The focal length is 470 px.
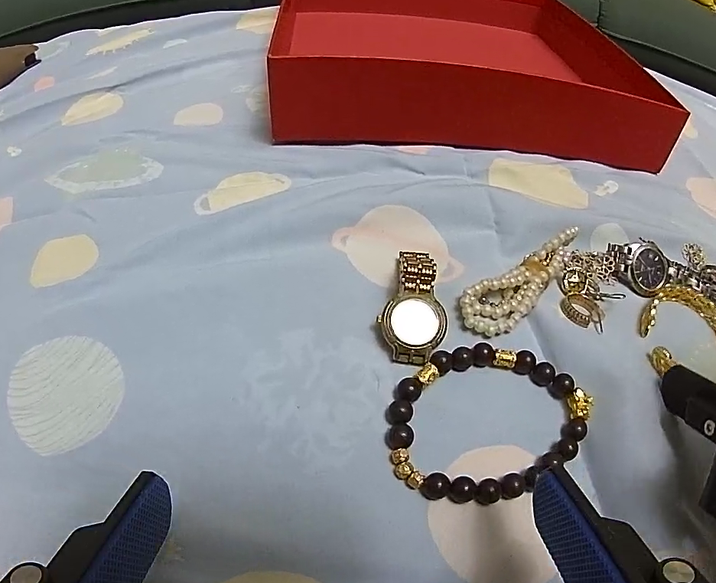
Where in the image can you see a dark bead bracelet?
(489, 422)

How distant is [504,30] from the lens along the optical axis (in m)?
0.392

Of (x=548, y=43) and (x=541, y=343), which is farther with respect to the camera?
(x=548, y=43)

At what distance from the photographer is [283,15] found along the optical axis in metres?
0.265

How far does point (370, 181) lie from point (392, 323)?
0.282 feet

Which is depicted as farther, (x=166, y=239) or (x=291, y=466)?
(x=166, y=239)

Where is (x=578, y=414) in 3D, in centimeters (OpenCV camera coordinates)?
(7.5, 4.0, 14.4)

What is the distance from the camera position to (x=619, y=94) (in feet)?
0.691

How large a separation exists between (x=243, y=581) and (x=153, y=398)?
0.066 metres

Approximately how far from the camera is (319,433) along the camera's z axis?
0.139 metres

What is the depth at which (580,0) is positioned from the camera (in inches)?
30.03

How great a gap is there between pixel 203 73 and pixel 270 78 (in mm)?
124

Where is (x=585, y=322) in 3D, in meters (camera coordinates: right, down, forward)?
(0.088, 0.010, 0.169)

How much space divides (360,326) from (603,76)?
290 mm

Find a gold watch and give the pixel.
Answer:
(413,310)

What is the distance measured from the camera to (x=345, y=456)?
0.134 meters

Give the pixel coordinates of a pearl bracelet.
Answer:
(504, 291)

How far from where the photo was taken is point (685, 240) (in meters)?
0.213

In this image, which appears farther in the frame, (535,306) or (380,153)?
(380,153)

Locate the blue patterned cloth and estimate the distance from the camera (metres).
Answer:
[197,308], 0.166 metres

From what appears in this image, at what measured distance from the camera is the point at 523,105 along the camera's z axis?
0.220m

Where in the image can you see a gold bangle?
[714,319]

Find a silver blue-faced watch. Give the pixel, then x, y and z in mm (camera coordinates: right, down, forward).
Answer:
[649,266], at (132, -15, 187)
